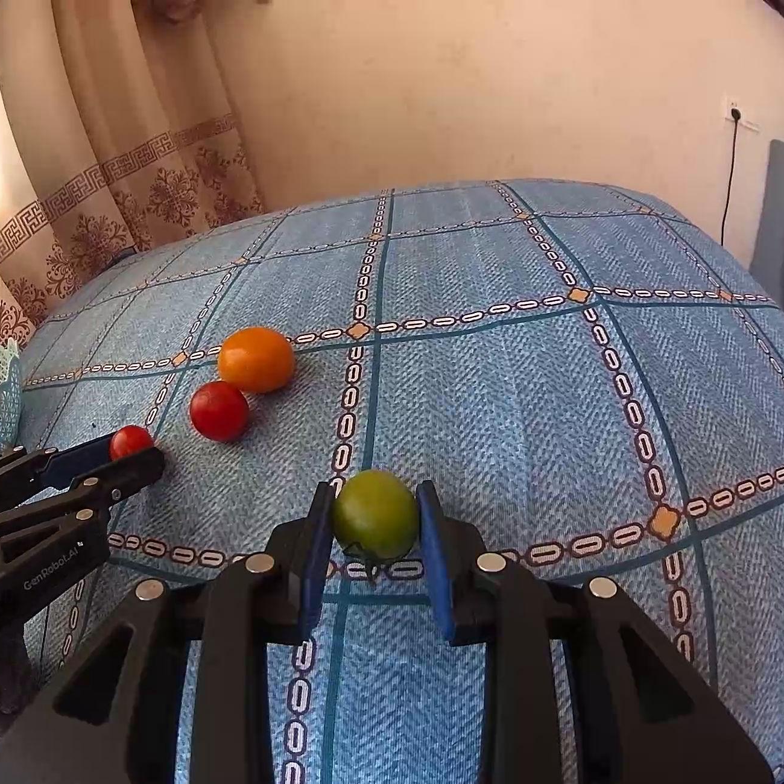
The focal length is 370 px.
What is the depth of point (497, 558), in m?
0.079
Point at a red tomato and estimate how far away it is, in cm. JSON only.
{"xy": [219, 409], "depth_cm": 15.9}
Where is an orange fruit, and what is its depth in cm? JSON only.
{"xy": [256, 357], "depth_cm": 16.9}
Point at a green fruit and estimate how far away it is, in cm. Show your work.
Location: (373, 512)
Opposite edges: (366, 558), (387, 472)
Apparent size = √((387 - 366)² + (558 - 472)²) = 89 px
Actual size ≈ 2.7 cm
Distance = focal length × actual size / apparent size = 370 × 2.7 / 89 = 11.2 cm
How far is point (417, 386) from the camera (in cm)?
17.1
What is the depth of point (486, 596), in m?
0.072
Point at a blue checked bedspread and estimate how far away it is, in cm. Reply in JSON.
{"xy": [597, 390], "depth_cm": 14.4}
